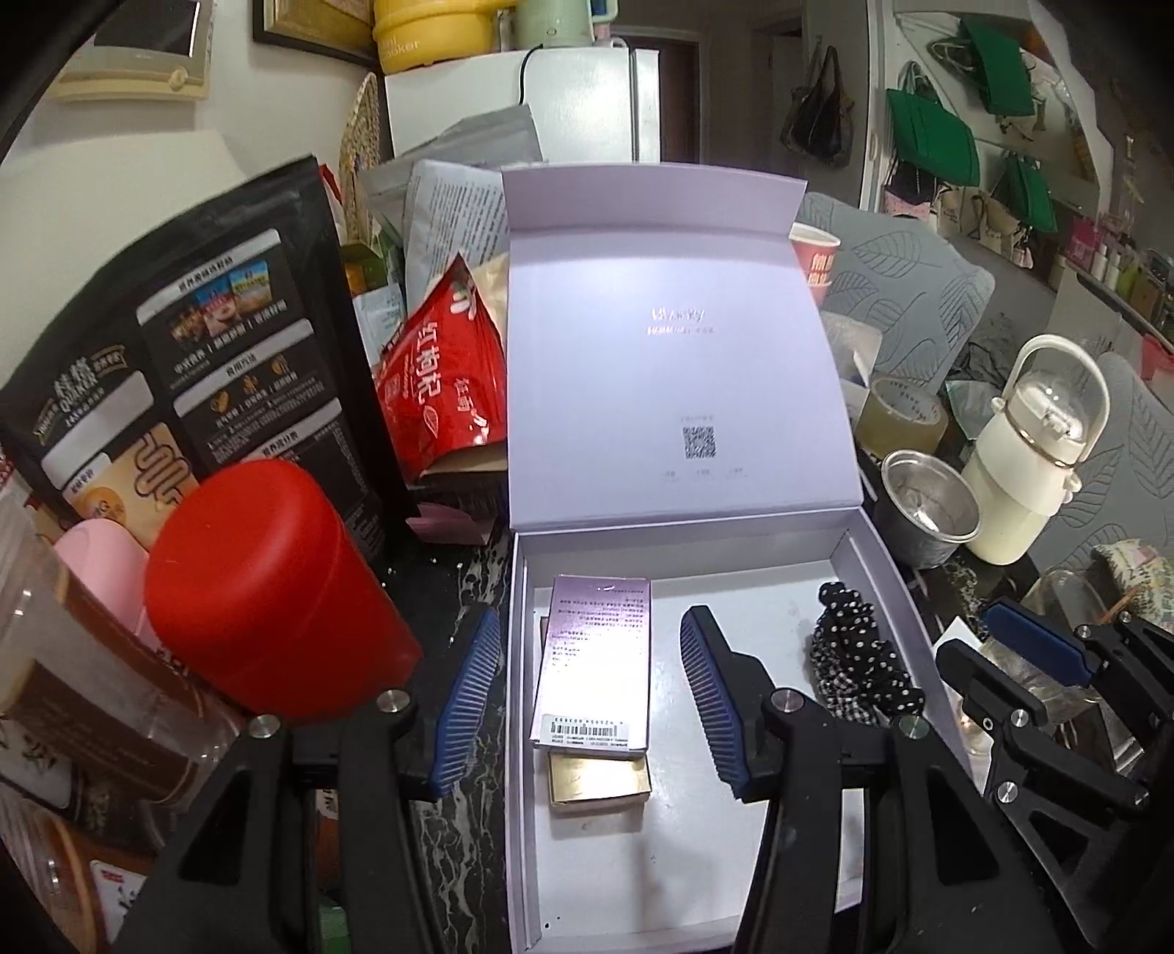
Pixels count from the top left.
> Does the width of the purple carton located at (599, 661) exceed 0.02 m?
yes
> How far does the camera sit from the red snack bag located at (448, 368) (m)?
0.274 m
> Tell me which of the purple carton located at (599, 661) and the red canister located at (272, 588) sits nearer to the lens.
the red canister
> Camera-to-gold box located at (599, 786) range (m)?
0.165 m
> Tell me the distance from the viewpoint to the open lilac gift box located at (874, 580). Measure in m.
0.236 m
